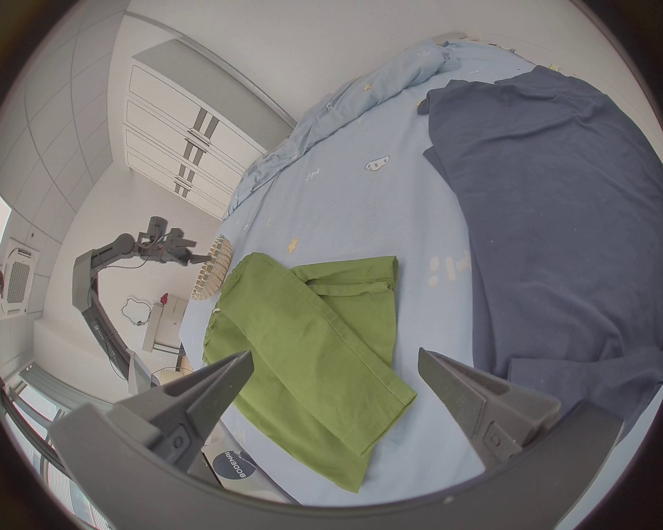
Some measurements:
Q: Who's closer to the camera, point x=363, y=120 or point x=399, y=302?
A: point x=399, y=302
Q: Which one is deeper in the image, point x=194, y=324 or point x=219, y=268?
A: point x=194, y=324
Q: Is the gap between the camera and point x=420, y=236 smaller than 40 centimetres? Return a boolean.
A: true
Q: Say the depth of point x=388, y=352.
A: approx. 15.9 centimetres
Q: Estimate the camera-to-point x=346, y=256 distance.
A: approx. 26.0 centimetres
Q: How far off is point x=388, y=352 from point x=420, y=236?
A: approx. 13.2 centimetres
